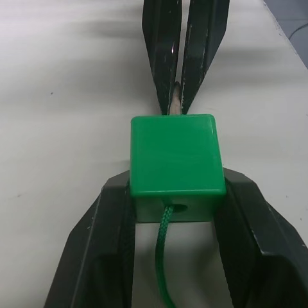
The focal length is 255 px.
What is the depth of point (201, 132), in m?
0.082
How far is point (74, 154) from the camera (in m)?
0.111
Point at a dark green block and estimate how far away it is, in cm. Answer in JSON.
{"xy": [176, 164], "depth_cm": 7.6}
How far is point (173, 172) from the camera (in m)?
0.075
